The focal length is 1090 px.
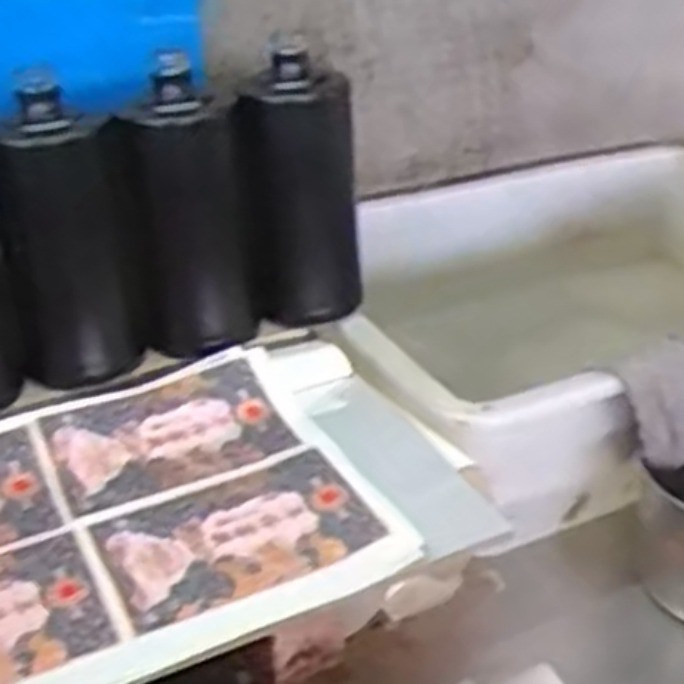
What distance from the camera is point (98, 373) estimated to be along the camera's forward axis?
2.373 ft

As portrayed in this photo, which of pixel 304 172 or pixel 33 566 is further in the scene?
pixel 304 172

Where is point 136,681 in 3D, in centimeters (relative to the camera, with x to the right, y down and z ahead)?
(-9.2, 15.3, 50.7)

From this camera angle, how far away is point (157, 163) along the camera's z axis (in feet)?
2.37

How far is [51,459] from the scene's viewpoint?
654 millimetres

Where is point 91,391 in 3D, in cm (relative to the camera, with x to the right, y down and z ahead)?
(-16.0, 3.1, 70.9)

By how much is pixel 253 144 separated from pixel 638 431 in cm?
31.0

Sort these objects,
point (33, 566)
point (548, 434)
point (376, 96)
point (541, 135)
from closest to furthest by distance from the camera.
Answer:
1. point (33, 566)
2. point (548, 434)
3. point (376, 96)
4. point (541, 135)

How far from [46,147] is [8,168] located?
2.7 centimetres

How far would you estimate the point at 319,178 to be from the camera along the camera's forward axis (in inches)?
28.25

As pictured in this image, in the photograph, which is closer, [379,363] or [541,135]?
[379,363]

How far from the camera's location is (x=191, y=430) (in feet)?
2.20

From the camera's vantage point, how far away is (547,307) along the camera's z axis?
1.00 meters

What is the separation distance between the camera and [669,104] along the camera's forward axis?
3.544 ft

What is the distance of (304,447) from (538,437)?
0.15 meters

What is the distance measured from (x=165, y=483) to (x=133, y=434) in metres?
0.05

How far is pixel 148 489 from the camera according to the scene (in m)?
0.63

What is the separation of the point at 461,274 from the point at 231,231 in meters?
0.30

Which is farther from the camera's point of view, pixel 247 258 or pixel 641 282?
pixel 641 282

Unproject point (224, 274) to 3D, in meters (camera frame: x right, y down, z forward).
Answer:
(-0.080, -0.046, 0.744)

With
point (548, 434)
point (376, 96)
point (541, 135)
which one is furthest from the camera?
point (541, 135)

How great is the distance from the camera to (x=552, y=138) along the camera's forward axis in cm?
104.4

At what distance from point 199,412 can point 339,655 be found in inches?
6.75
